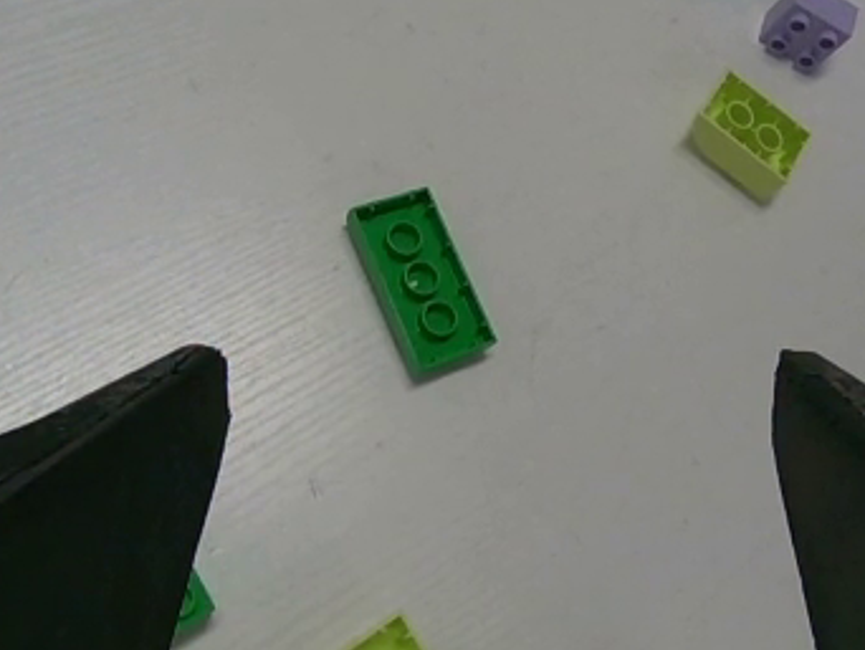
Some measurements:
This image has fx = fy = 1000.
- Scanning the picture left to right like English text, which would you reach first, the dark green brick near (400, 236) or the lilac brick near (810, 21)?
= the dark green brick
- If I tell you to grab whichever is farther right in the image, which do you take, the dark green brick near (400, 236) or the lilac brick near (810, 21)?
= the lilac brick
